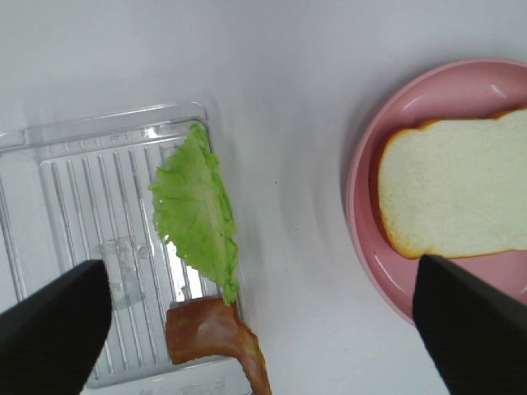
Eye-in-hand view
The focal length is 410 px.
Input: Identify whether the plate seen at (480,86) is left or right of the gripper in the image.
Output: Confirmed: right.
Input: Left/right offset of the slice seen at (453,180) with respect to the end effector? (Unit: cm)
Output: Roughly 13.9 centimeters right for the slice seen at (453,180).
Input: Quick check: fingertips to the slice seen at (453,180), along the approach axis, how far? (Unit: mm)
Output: Roughly 168 millimeters.
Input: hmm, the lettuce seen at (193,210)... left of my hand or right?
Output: Left, no doubt.
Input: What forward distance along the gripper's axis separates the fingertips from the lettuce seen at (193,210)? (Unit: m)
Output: 0.159 meters in the pointing direction.
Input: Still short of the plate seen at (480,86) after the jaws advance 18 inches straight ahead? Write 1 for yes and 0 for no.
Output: 0
